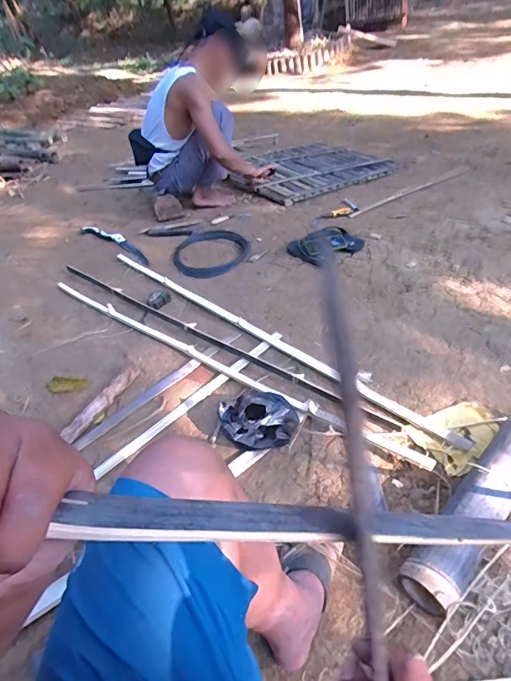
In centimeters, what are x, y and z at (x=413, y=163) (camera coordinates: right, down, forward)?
(94.3, -105.5, 251.4)

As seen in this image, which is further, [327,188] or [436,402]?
[327,188]

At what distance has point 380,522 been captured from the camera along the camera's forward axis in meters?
0.26

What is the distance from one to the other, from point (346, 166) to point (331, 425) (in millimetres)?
1919

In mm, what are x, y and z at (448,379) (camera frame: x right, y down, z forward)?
(505, 103, 1104)

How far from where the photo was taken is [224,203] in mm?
2166

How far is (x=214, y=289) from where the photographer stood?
1.58 m

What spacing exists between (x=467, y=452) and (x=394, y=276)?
761 millimetres

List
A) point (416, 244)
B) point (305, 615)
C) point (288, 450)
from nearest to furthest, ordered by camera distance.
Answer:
1. point (305, 615)
2. point (288, 450)
3. point (416, 244)

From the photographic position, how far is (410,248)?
167.3 centimetres

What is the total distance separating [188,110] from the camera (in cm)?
180.2

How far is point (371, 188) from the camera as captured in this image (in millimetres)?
2236

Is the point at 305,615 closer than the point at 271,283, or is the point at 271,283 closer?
the point at 305,615

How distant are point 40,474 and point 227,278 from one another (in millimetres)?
1531

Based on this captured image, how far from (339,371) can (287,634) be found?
681 mm

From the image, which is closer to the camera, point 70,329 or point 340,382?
point 340,382

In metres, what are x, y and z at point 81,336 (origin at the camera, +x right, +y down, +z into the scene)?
(-0.595, -0.014, 1.445)

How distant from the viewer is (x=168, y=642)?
0.37m

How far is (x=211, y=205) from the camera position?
7.137 ft

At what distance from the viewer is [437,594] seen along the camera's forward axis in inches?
26.37

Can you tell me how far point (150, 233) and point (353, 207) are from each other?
0.98m

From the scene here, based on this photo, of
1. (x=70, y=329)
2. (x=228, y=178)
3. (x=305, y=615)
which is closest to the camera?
(x=305, y=615)

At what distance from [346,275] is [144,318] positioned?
75.9 cm
